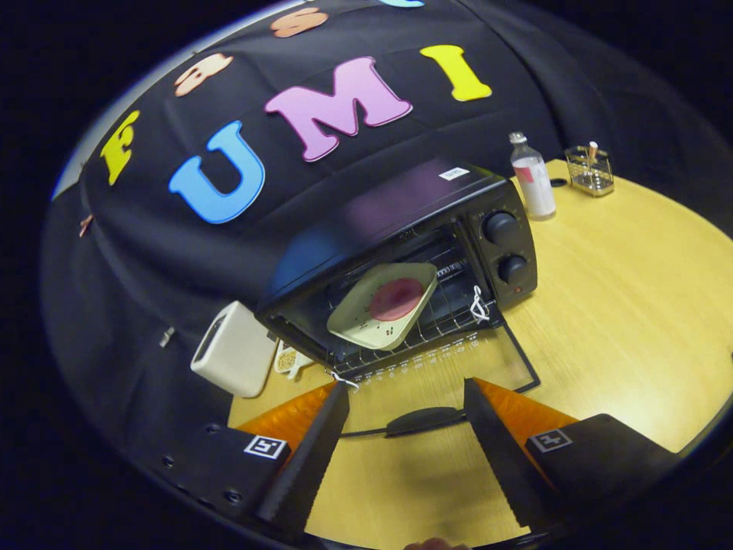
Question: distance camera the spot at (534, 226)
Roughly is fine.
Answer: roughly 40 cm

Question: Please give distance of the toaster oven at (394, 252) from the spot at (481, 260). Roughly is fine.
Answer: roughly 9 cm

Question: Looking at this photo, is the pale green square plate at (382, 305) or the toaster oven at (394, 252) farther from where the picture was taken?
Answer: the pale green square plate

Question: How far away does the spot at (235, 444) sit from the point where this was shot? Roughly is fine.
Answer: roughly 6 cm

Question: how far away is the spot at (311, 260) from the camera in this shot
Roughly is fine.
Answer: roughly 30 cm

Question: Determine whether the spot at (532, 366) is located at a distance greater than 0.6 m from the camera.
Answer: no

